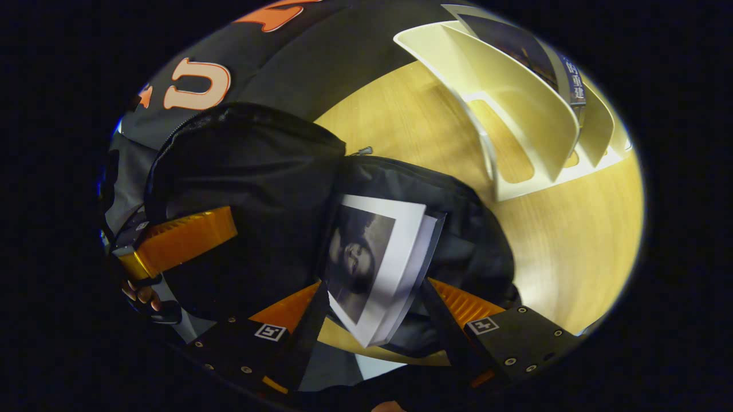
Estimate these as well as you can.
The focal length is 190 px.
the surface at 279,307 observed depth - 88 mm
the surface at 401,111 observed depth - 333 mm
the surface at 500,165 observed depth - 192 mm
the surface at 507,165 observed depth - 185 mm
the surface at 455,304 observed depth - 91 mm
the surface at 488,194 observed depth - 198 mm
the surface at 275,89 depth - 389 mm
